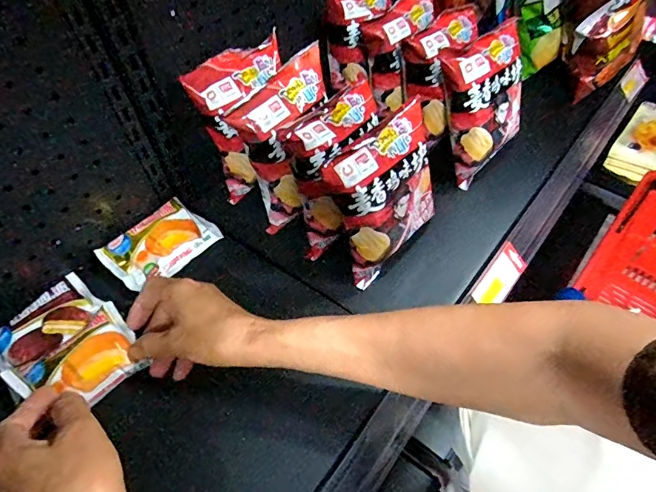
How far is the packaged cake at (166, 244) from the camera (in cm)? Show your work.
Edges: (113, 275), (202, 217)
Physical span ≈ 12.2 cm
Span in pixels = √((202 - 113)² + (275 - 217)²) = 106 px
Focal length ≈ 450 px
Depth = focal length × physical span / span in pixels = 450 × 12.2 / 106 = 51.8 cm
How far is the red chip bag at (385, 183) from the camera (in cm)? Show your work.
Edges: (417, 99), (360, 289)
Physical span ≈ 21.1 cm
Span in pixels = √((417 - 360)² + (289 - 99)²) = 198 px
Depth = focal length × physical span / span in pixels = 450 × 21.1 / 198 = 48.0 cm
